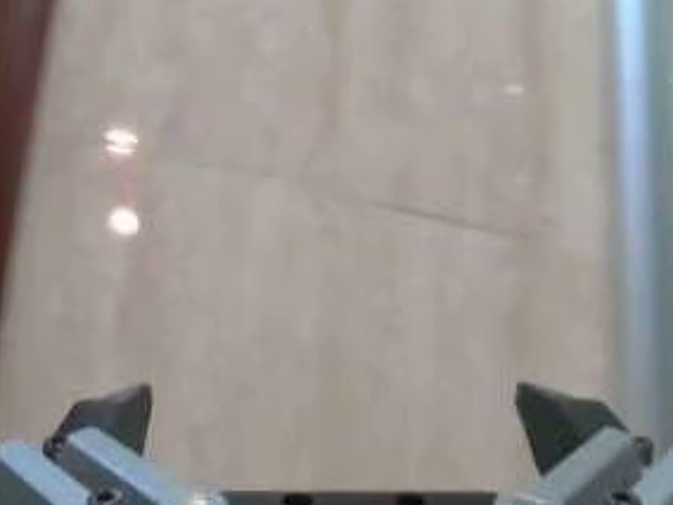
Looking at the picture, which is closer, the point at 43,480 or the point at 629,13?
the point at 43,480

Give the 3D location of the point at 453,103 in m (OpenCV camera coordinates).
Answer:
(0.101, -0.098, 0.674)

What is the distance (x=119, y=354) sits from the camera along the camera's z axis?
56.5cm

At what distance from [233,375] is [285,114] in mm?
165

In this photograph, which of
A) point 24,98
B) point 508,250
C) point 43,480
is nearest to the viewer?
point 43,480

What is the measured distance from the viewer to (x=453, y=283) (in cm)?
63.9

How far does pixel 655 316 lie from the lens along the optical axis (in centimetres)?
64.1

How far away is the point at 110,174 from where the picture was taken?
0.59m

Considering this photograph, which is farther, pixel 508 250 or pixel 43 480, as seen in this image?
pixel 508 250

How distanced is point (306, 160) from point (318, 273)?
0.235ft

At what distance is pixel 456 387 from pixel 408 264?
81 millimetres

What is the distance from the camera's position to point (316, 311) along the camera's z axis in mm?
606

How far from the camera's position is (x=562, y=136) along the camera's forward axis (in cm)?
69.5

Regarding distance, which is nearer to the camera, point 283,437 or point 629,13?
point 283,437

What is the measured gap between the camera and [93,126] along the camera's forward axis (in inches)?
23.34

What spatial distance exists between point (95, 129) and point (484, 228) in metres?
0.32

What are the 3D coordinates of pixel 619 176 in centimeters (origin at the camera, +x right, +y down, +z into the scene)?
(24.6, -5.1, 68.6)

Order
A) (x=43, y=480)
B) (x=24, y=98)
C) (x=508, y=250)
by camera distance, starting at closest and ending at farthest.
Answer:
1. (x=43, y=480)
2. (x=24, y=98)
3. (x=508, y=250)

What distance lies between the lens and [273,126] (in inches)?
24.72

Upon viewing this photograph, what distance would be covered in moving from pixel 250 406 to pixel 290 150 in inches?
6.18

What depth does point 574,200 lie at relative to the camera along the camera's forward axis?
685mm

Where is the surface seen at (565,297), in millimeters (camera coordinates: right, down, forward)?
(190, 27, 662)
